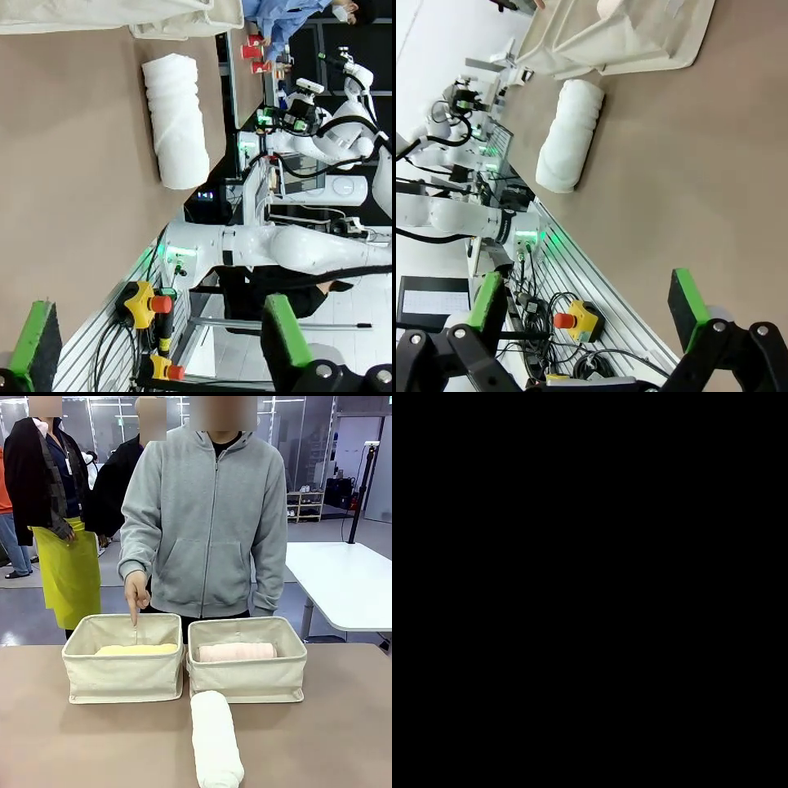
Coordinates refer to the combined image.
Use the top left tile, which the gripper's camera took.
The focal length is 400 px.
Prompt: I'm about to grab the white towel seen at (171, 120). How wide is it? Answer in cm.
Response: ~7.8cm

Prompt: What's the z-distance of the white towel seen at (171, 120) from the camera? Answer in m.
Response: ~0.594m

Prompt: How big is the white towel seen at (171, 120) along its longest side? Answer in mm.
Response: ~208mm

